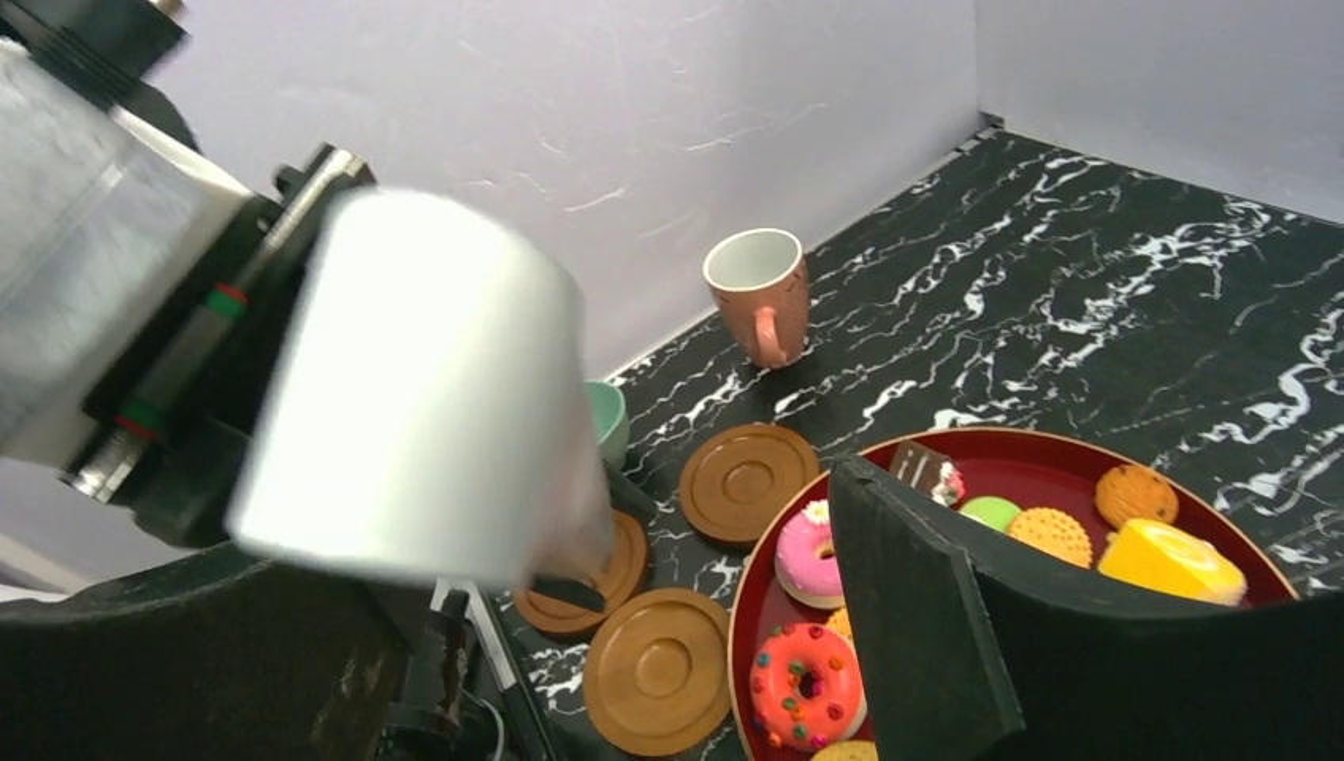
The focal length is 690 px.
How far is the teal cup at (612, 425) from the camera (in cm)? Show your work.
Physical span ≈ 7.1 cm
Edges: (602, 382), (621, 463)
Apparent span = sqrt((621 - 602)^2 + (463 - 382)^2) = 83 px
Depth = focal length * physical span / apparent span = 690 * 7.1 / 83 = 59.0 cm
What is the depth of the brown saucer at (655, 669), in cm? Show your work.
Physical span ≈ 9.6 cm
Edges: (583, 673), (726, 671)
Apparent span = sqrt((726 - 583)^2 + (673 - 671)^2) = 143 px
Depth = focal length * physical span / apparent span = 690 * 9.6 / 143 = 46.3 cm
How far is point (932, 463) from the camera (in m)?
0.444
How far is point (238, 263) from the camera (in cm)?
12.8
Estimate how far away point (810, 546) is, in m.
0.446
